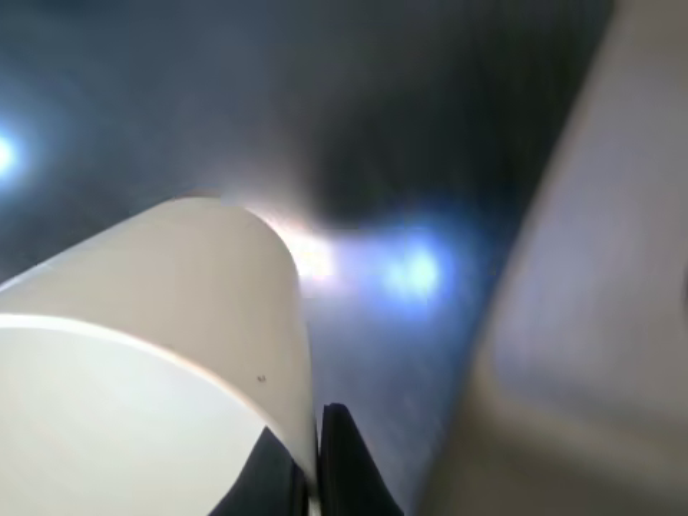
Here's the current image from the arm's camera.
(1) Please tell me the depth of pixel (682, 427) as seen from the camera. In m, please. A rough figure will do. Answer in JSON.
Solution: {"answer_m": 0.20}
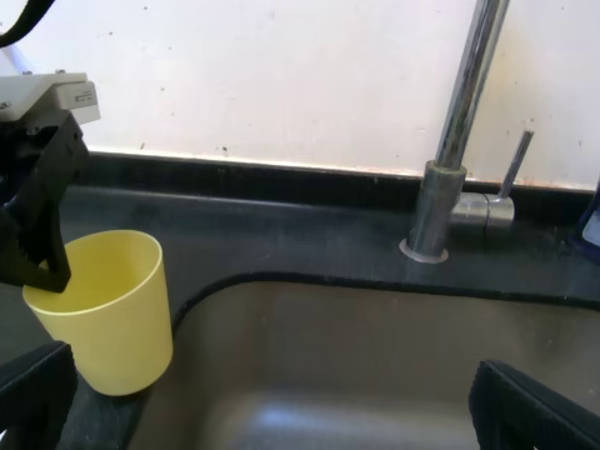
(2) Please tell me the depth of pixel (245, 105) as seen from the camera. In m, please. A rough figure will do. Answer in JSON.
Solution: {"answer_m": 0.46}
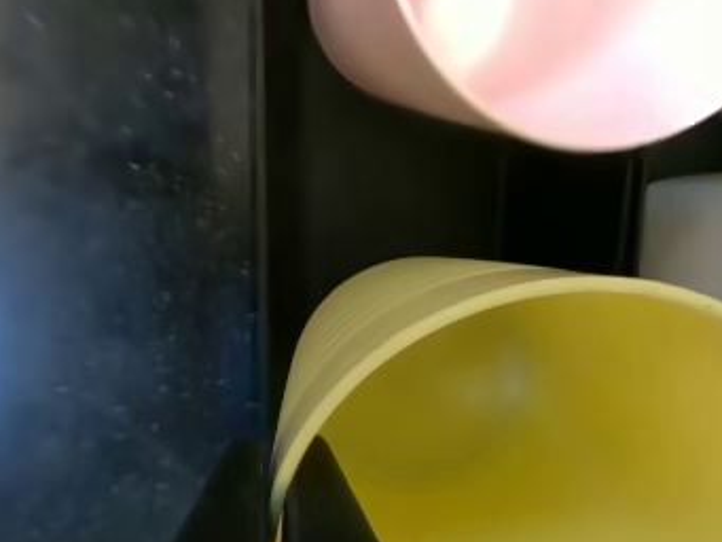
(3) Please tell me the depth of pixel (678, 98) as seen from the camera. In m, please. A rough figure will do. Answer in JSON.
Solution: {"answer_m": 0.12}
